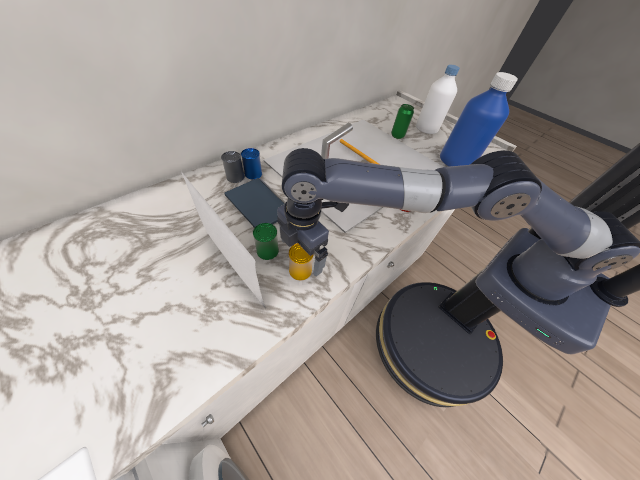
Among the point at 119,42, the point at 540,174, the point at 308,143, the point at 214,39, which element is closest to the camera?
the point at 119,42

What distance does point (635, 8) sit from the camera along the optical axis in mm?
2655

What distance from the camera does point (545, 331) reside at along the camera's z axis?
2.135ft

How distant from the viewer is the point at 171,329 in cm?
55.7

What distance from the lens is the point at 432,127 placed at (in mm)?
1149

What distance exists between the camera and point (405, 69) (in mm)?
1329

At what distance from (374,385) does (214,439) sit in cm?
77.1

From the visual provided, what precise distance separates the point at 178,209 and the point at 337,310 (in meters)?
0.68

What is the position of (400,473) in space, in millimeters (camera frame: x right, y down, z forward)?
(355, 1030, 1105)

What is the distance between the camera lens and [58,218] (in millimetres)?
709

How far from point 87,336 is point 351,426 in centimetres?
114.7

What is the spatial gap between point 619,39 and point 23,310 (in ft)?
17.11

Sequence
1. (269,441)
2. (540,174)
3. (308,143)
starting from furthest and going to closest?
(540,174)
(269,441)
(308,143)

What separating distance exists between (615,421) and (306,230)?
6.571ft

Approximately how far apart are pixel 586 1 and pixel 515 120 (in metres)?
1.30

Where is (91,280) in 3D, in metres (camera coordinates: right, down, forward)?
(-0.557, 0.099, 0.611)

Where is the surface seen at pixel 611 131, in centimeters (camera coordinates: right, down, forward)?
(371.6, -138.3, 319.4)

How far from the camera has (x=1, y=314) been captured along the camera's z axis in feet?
1.79

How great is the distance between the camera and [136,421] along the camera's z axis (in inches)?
17.96

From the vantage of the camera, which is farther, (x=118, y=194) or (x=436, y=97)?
(x=436, y=97)

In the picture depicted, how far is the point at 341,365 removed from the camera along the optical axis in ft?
4.43

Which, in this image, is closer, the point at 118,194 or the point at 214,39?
the point at 214,39

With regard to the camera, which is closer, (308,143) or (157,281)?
(157,281)
